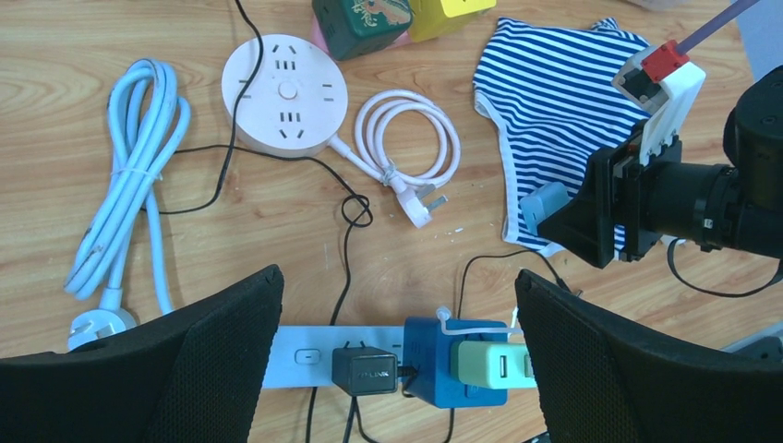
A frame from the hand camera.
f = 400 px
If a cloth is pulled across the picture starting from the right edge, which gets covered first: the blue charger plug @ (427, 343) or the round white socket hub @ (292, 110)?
The blue charger plug
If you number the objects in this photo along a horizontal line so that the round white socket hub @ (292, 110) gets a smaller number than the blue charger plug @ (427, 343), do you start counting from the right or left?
Left
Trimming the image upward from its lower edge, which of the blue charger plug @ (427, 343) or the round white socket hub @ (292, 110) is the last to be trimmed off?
The round white socket hub
